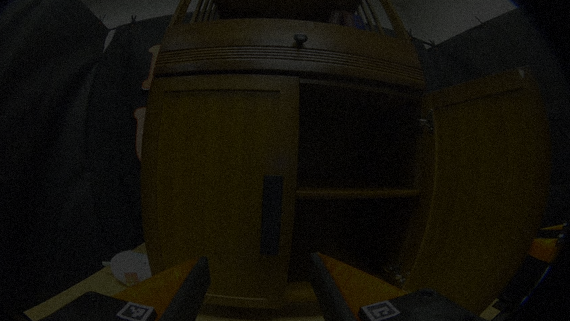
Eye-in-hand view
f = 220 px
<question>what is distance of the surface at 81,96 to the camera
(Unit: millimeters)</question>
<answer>about 647 millimetres</answer>
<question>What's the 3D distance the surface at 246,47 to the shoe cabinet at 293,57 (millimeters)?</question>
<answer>about 92 millimetres</answer>
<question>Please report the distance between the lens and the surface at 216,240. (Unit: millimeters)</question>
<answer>about 351 millimetres</answer>
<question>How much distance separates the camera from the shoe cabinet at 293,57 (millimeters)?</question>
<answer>about 355 millimetres</answer>
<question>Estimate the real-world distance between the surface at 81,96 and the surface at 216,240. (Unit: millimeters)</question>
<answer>about 1058 millimetres</answer>
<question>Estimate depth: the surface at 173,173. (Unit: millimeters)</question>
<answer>about 339 millimetres</answer>
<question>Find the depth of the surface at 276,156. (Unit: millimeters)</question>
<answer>about 357 millimetres</answer>
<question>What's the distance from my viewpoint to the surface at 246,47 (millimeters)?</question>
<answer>about 348 millimetres</answer>
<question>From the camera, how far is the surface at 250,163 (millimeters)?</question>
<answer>about 354 millimetres</answer>
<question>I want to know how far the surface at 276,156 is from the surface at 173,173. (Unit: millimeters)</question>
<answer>about 185 millimetres</answer>
